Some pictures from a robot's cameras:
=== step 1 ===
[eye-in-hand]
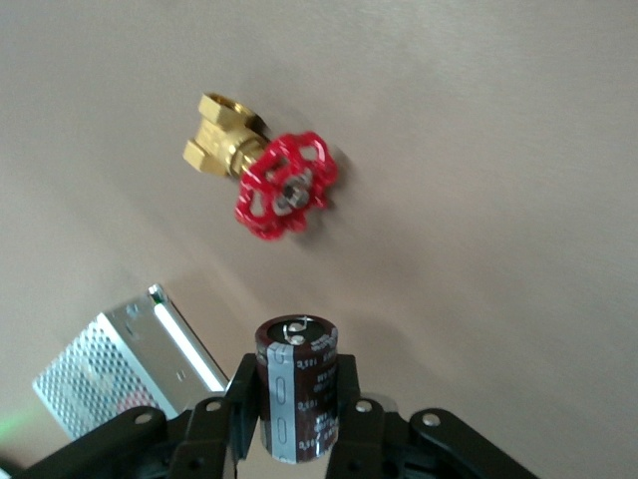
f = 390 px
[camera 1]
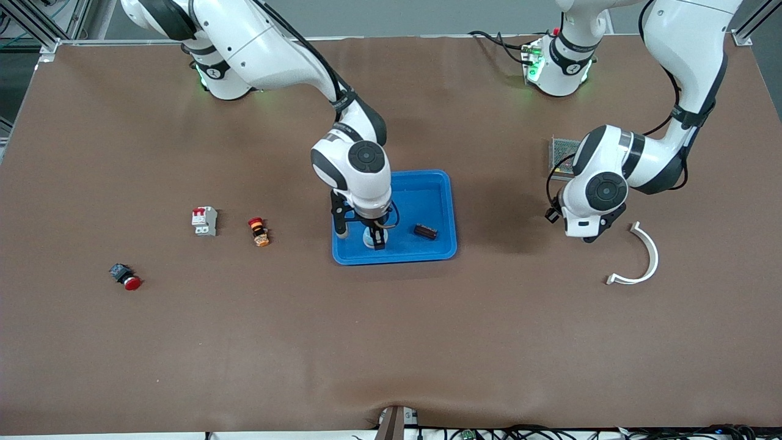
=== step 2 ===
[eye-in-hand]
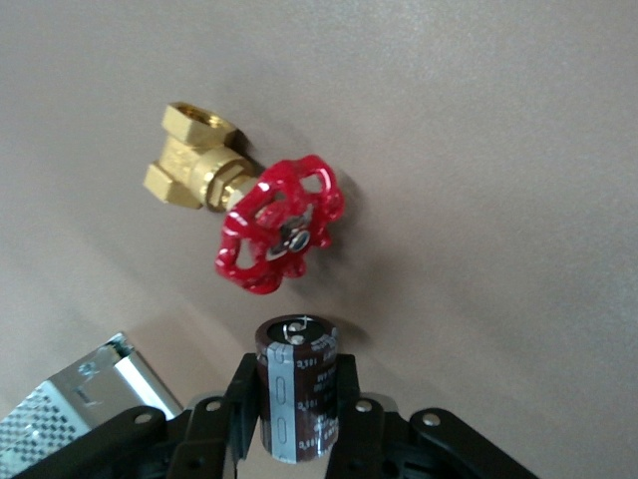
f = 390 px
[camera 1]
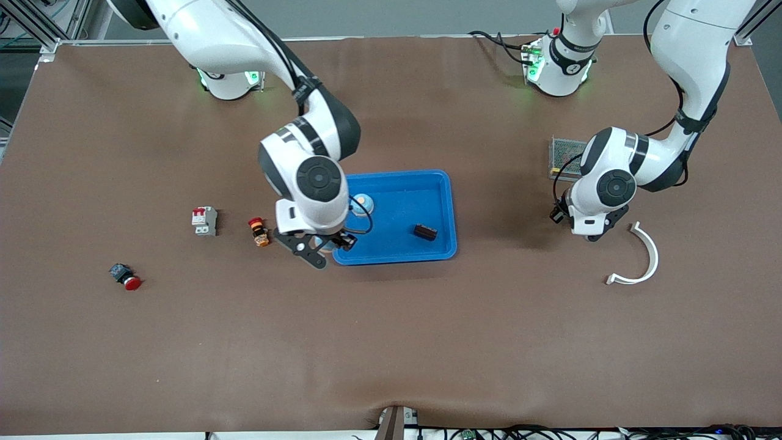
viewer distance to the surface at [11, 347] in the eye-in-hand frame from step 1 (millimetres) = 332
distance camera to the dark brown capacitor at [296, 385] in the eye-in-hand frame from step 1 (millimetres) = 130
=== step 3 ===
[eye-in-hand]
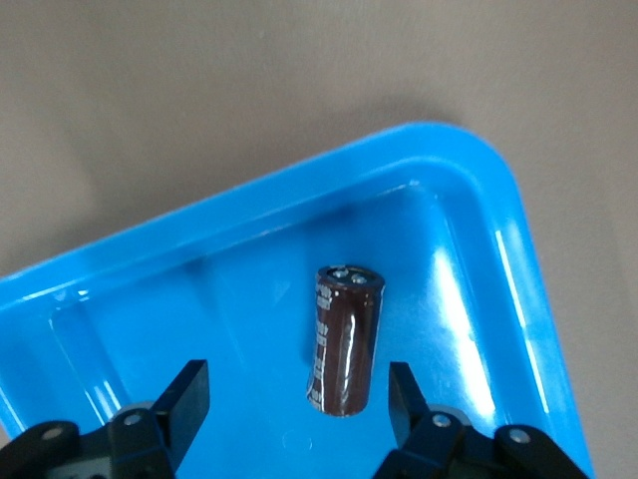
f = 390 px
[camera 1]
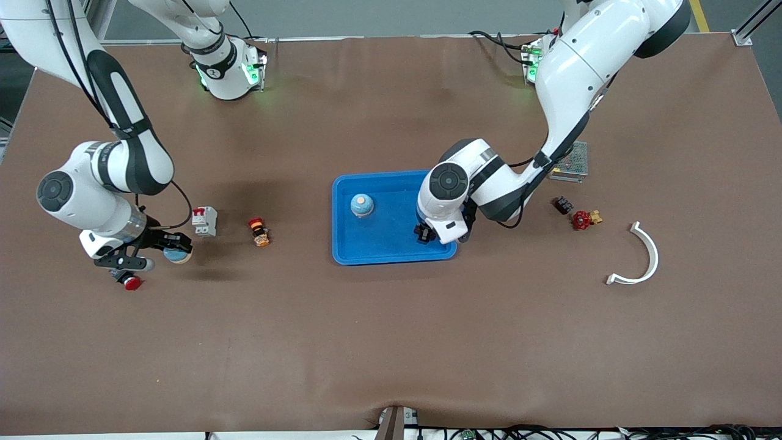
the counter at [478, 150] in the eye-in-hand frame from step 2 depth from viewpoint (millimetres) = 130
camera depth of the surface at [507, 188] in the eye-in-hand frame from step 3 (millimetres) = 136
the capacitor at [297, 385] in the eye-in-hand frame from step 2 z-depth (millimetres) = 131
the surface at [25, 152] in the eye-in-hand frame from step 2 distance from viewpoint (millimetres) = 192
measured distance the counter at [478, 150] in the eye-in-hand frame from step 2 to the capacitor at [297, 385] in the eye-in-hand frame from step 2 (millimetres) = 101
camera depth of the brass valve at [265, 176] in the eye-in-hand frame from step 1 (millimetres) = 152
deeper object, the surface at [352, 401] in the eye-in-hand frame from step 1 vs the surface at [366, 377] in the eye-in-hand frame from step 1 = surface at [366, 377] in the eye-in-hand frame from step 1
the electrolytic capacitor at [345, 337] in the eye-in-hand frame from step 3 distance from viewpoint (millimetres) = 156
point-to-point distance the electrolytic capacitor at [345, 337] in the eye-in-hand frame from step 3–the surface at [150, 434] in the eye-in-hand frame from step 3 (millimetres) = 78
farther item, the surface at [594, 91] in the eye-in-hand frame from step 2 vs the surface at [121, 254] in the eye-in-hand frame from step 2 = surface at [121, 254] in the eye-in-hand frame from step 2
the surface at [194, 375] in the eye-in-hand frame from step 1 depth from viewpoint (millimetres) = 239
